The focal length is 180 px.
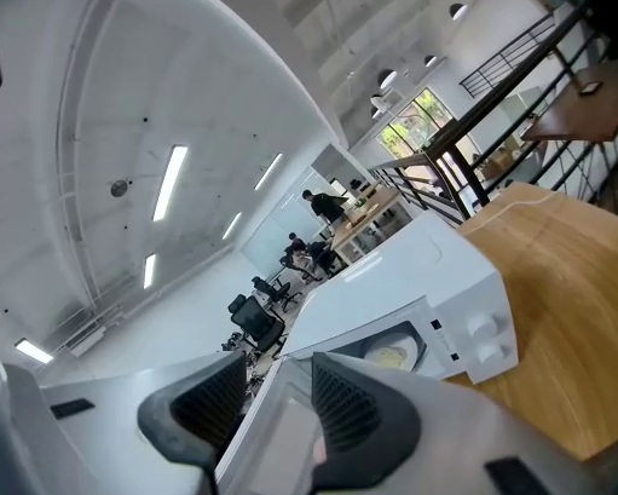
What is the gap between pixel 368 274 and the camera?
0.419m

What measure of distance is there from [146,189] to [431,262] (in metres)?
3.791

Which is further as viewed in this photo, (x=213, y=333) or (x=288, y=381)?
(x=213, y=333)

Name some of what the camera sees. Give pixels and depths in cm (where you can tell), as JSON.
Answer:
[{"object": "door", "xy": [281, 444]}, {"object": "plate", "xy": [391, 351], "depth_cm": 41.9}]

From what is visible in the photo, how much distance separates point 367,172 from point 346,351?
499.5 centimetres

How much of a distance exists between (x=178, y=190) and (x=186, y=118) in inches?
60.46

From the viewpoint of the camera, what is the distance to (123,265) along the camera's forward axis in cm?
287.5

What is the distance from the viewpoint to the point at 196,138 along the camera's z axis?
2.613 metres

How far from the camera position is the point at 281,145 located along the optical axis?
493.0 centimetres

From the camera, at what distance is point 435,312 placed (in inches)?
8.25

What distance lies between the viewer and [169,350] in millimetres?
3381

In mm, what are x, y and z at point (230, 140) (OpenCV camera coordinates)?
(-1586, -2309, 3416)

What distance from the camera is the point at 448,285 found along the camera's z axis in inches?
8.47

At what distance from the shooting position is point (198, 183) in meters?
3.544

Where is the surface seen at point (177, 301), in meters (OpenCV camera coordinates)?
(-3.694, 1.491, 4.180)

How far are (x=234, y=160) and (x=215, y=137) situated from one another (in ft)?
3.440

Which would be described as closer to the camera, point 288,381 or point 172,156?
point 288,381

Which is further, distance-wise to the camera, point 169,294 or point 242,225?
point 242,225
